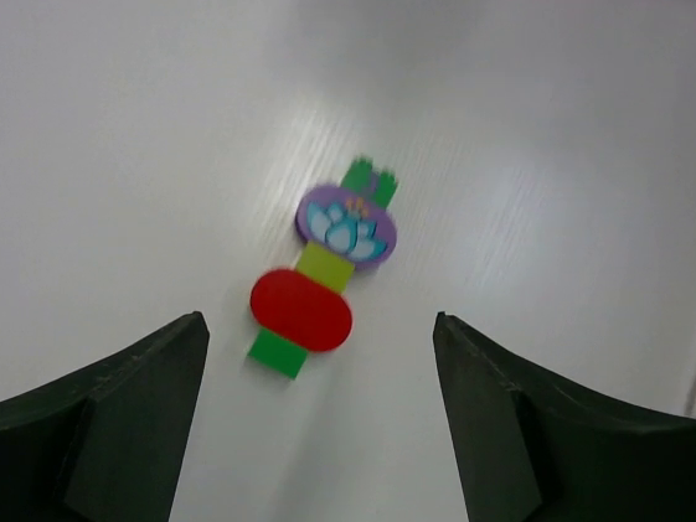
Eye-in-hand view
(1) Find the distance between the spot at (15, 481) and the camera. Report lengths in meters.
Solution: The spot at (15, 481) sits about 0.062 meters away.
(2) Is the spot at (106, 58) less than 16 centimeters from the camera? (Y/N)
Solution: N
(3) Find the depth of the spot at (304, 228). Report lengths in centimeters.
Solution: About 29.0 centimeters.
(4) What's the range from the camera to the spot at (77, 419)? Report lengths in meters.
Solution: The depth is 0.077 meters.
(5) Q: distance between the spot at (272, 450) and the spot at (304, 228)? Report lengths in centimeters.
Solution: roughly 14.5 centimeters
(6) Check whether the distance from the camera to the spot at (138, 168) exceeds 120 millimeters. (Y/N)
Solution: Y
